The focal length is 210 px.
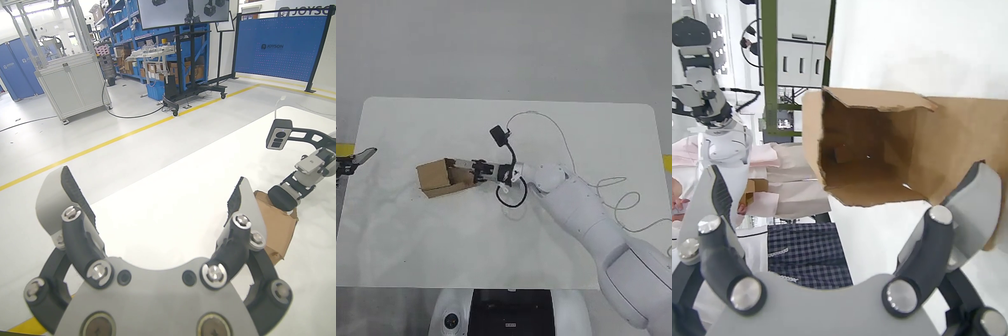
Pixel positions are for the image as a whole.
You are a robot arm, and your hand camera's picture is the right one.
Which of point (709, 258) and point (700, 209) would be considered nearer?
point (709, 258)

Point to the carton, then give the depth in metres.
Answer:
(909, 157), 0.165 metres

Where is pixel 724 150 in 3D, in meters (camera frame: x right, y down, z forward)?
(-0.248, -0.037, 0.426)

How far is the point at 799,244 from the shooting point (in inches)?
30.55

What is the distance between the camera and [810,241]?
31.30 inches

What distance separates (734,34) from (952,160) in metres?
6.610

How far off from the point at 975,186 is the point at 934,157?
0.201 ft

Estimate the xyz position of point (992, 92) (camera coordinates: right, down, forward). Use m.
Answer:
(0.078, -0.038, 0.102)

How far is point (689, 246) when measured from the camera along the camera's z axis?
77mm

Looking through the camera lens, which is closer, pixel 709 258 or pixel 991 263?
pixel 709 258

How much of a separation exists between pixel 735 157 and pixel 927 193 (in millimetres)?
428

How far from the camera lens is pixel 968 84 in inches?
4.55

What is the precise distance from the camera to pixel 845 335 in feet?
0.173

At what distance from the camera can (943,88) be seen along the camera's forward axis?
13.5 centimetres

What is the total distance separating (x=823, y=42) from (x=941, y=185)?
154.5 centimetres

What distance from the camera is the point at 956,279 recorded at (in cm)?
8.1

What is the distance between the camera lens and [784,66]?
1.441 m

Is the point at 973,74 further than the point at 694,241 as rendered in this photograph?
Yes
